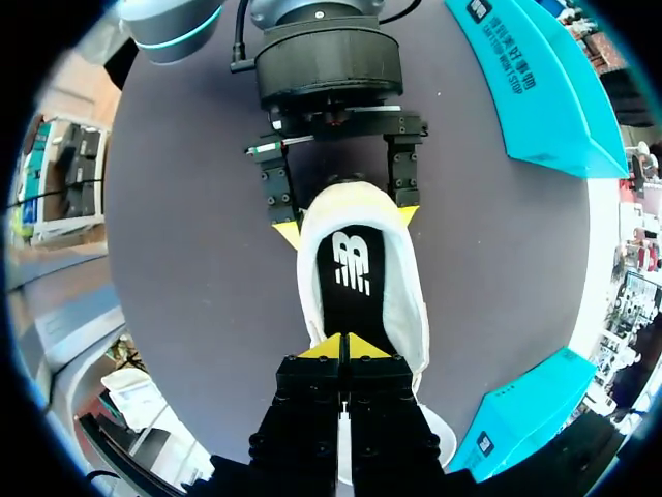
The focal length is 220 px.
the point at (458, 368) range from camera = 27 centimetres.
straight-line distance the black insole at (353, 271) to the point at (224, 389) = 28 centimetres.
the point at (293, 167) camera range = 21 centimetres.
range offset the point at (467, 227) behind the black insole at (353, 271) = 4 centimetres.
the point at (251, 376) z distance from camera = 25 centimetres.
